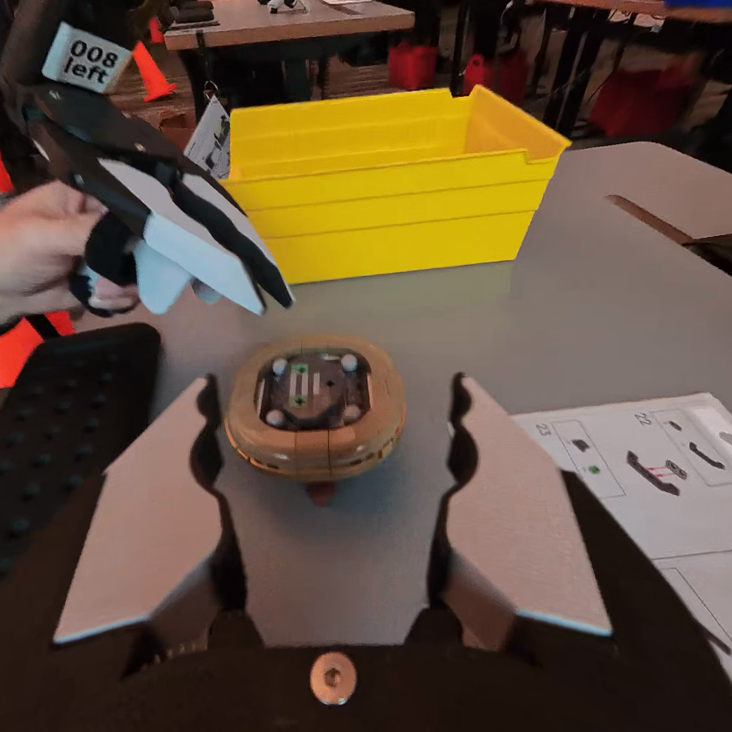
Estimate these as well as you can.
Which one is closer to the lens, point (252, 523) or point (180, 403), in this image?
Answer:
Point (180, 403) is in front.
Between point (579, 55) and the tan lego model seen at (315, 423), what's closest to the camera?
Answer:
The tan lego model seen at (315, 423) is closer.
From where the camera sits, does point (197, 234) lie nearer than point (412, 231)? True or false?
Answer:
True
What's farther from the viewpoint: point (295, 498) or point (625, 36)?
Answer:
Probably point (625, 36).
In three-dimensional space, how far apart are point (295, 498) and the tan lego model seen at (315, 423)? A rough figure will do.
Answer:
Roughly 2 inches.
